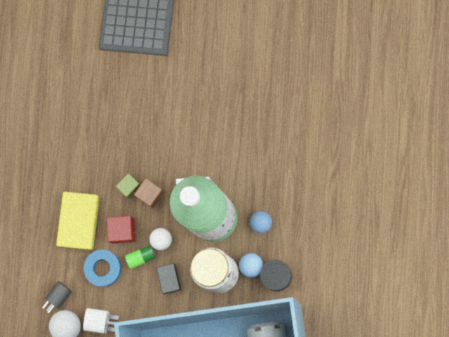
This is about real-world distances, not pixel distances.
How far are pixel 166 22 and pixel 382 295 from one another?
64.2 centimetres

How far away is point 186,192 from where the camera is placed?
7.469 ft

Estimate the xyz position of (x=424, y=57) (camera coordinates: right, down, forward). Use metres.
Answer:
(0.364, -0.203, 2.579)

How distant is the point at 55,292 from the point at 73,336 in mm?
89

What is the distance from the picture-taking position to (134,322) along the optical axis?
92.41 inches

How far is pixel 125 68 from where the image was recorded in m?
2.64

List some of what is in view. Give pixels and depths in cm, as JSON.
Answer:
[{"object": "block", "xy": [149, 193], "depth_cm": 256.3}, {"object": "ball", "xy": [64, 324], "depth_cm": 252.7}]

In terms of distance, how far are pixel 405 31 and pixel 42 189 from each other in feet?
2.40

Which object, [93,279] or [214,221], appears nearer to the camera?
[214,221]

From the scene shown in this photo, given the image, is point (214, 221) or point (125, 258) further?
point (125, 258)

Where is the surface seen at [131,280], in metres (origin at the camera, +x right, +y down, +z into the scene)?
(-0.170, 0.204, 2.581)

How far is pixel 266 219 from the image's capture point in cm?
253.2

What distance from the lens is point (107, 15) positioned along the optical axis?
264.7 centimetres

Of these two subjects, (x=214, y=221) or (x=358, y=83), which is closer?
(x=214, y=221)

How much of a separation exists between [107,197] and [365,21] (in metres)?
0.57

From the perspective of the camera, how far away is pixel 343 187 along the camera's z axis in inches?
100.84

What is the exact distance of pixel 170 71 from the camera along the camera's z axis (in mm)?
2631

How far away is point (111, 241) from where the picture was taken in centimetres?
255.2
